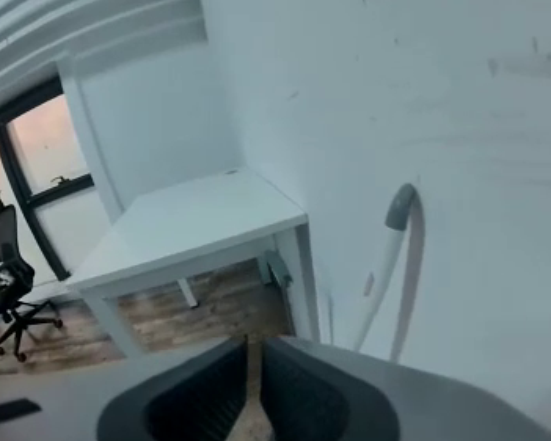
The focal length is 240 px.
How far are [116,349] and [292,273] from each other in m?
1.34

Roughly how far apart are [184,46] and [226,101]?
1.891ft

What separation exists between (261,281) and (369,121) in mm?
1450

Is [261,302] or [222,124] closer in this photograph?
[261,302]

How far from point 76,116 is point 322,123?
69.98 inches

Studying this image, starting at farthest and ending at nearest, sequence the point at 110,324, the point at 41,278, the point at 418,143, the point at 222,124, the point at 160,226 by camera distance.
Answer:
1. the point at 41,278
2. the point at 222,124
3. the point at 160,226
4. the point at 110,324
5. the point at 418,143

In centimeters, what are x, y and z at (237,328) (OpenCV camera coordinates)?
(-20.3, 60.6, 124.5)

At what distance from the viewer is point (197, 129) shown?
153.4 cm

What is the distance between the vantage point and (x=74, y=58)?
43.41 inches

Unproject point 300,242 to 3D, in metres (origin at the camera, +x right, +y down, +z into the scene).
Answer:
(0.063, 0.055, 0.589)

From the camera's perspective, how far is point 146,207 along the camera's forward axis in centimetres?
89.8

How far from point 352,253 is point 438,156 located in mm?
237

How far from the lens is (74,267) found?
6.095 ft

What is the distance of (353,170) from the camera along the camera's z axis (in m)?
0.31

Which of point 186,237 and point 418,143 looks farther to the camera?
point 186,237

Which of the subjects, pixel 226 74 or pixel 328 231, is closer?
pixel 328 231

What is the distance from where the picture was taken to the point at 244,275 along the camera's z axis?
1.68 meters

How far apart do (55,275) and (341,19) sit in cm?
286.7

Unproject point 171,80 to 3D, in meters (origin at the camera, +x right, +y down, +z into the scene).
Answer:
(-0.687, -0.954, 1.376)

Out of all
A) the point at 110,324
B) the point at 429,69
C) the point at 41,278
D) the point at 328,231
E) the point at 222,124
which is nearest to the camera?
the point at 429,69

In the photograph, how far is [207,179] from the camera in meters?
1.12

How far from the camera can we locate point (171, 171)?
158.5 cm

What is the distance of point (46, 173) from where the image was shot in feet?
4.96
